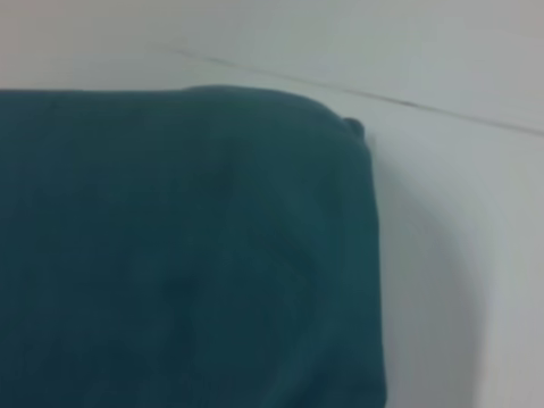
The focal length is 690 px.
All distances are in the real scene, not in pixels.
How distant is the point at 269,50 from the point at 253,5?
4.6cm

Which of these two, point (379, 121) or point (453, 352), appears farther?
point (379, 121)

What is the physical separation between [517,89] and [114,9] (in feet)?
0.824

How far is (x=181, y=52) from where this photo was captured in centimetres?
41.7

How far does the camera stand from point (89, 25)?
43.5 cm

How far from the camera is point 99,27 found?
0.434m

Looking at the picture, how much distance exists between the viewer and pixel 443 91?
390 mm

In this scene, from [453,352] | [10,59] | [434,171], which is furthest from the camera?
[10,59]

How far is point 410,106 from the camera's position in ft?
1.258

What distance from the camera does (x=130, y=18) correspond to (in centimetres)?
43.9

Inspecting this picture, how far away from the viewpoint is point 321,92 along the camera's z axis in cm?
39.2

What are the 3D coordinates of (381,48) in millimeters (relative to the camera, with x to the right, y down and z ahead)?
(65, -93, 415)

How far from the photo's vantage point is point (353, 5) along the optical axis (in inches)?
17.41

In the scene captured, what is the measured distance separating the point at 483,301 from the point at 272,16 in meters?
0.228

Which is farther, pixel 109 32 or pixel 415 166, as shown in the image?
pixel 109 32

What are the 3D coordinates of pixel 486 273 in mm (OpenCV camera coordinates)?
(97, 31, 313)

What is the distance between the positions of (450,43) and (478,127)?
0.071 meters

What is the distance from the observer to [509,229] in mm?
328

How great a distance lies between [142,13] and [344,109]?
15.3 centimetres

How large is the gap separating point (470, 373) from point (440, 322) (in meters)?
0.025

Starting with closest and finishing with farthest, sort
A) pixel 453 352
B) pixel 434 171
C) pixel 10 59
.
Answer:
pixel 453 352 → pixel 434 171 → pixel 10 59

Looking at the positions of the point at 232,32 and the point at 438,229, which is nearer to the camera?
the point at 438,229

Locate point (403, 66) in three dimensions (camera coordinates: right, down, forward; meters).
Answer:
(0.076, -0.080, 0.404)
